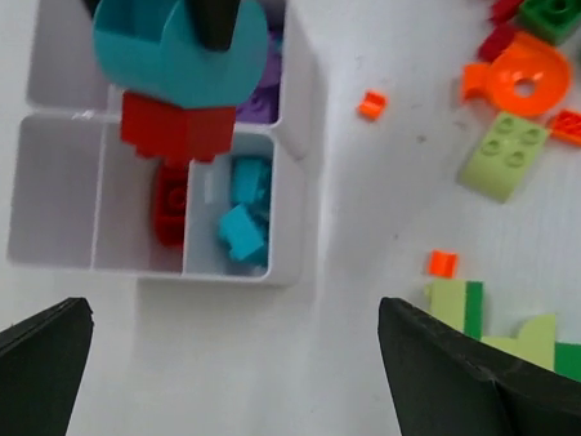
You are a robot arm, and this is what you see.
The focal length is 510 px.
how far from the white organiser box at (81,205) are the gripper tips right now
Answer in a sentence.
The white organiser box is 235 mm away.
